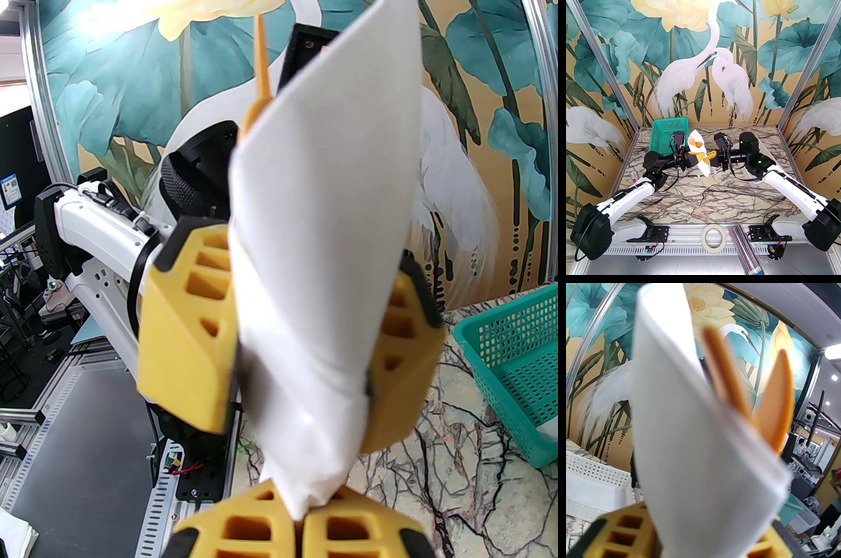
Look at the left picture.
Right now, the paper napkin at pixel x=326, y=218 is 6.9 centimetres from the gripper tips.
